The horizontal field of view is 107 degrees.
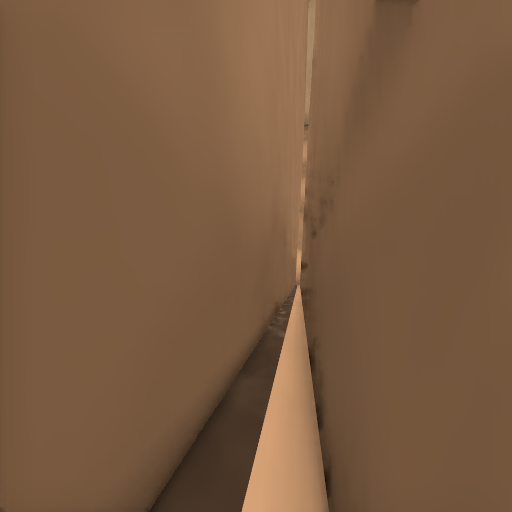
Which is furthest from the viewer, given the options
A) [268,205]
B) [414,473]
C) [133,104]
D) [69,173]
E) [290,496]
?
[268,205]

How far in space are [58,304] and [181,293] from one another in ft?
0.21

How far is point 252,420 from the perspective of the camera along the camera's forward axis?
0.18 meters

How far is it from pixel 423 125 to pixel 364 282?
0.165ft

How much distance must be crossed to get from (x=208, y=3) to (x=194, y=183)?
0.441 ft

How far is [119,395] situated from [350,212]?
14.1 centimetres

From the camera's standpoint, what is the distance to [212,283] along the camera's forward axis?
0.550 feet

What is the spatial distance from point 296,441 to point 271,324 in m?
0.39

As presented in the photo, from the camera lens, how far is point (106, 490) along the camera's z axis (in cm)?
8.0

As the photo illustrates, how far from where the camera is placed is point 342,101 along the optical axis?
0.463 ft

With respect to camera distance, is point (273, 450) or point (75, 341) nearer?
point (75, 341)

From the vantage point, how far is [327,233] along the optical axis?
0.602 ft

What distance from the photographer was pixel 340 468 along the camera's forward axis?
0.09 meters

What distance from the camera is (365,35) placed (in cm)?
9.0

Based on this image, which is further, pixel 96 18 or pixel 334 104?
pixel 334 104

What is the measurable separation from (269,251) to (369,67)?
1.284 ft

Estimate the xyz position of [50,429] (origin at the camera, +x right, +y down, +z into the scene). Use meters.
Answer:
(-0.066, 0.056, 0.060)

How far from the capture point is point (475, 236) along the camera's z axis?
0.03 m

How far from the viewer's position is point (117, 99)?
76 mm

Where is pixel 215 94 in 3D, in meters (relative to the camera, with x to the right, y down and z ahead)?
(-0.033, -0.134, 0.154)

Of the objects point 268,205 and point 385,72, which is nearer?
point 385,72

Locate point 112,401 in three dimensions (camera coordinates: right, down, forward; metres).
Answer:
(-0.062, 0.063, 0.080)

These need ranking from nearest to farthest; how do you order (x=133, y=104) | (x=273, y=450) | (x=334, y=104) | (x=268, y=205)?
(x=133, y=104)
(x=273, y=450)
(x=334, y=104)
(x=268, y=205)
